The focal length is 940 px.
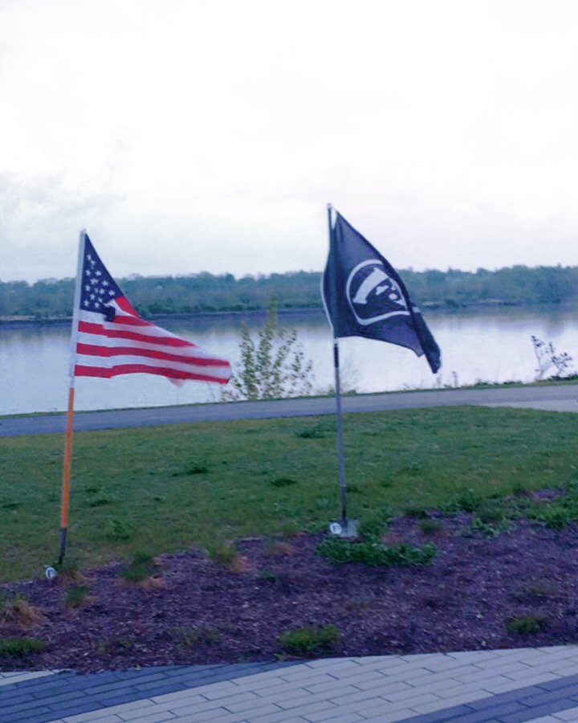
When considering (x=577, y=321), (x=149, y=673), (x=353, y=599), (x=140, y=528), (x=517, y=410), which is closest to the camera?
(x=149, y=673)

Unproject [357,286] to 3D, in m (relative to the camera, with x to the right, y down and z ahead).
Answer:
(0.57, -0.62, 7.82)

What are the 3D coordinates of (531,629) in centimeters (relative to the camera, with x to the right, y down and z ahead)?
(147, 163, 573)

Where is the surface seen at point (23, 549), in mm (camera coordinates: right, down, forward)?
(-2184, 1550, 7773)

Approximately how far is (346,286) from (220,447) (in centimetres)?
572

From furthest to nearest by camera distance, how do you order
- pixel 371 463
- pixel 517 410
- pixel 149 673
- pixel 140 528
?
pixel 517 410
pixel 371 463
pixel 140 528
pixel 149 673

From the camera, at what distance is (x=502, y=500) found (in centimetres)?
900

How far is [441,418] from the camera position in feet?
52.5

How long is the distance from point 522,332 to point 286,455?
31125 mm

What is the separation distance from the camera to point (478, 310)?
52.9 metres

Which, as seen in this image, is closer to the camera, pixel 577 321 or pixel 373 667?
pixel 373 667

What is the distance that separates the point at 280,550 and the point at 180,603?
128 centimetres

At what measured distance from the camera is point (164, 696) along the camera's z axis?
4.87 metres

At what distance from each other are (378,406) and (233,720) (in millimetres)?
14943

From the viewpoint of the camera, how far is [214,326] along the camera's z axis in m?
40.5

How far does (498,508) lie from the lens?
28.3 ft

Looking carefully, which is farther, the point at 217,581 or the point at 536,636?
the point at 217,581

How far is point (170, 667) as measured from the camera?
531cm

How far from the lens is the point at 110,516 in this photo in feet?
28.9

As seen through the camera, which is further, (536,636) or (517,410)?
(517,410)

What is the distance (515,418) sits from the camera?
15648 millimetres

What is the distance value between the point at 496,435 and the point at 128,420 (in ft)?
25.7

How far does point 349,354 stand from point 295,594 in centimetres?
2574
